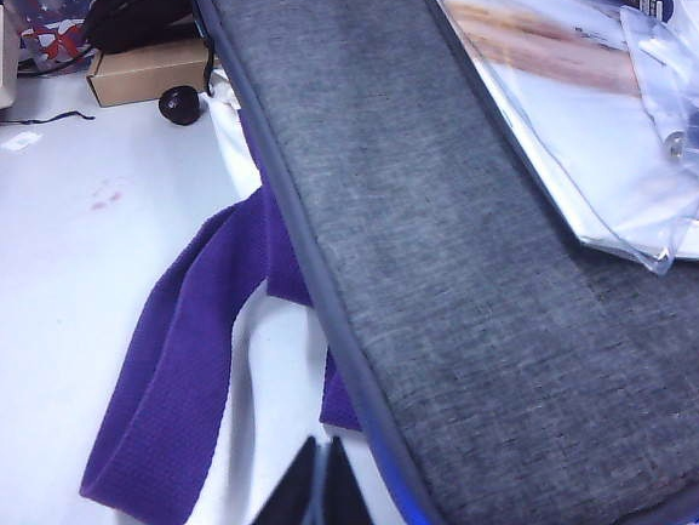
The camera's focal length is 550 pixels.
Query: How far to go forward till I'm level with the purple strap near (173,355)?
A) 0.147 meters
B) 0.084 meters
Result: B)
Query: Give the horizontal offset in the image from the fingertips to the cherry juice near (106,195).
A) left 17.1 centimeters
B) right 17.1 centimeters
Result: A)
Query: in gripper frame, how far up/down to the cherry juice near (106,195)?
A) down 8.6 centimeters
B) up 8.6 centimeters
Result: A)
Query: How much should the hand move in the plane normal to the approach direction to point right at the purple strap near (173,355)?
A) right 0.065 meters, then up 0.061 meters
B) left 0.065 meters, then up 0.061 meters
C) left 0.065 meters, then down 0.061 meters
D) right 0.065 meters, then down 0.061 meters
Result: C)
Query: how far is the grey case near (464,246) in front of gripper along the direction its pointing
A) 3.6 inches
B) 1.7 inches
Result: A)
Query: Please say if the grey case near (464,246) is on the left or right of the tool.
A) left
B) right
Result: B)
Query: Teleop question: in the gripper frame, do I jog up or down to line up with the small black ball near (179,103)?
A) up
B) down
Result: B)
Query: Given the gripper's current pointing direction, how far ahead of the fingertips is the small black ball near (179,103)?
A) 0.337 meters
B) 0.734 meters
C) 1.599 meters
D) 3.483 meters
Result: A)
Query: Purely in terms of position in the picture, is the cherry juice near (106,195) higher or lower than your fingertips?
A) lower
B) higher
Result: B)
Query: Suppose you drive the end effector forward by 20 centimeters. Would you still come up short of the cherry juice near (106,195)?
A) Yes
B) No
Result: A)
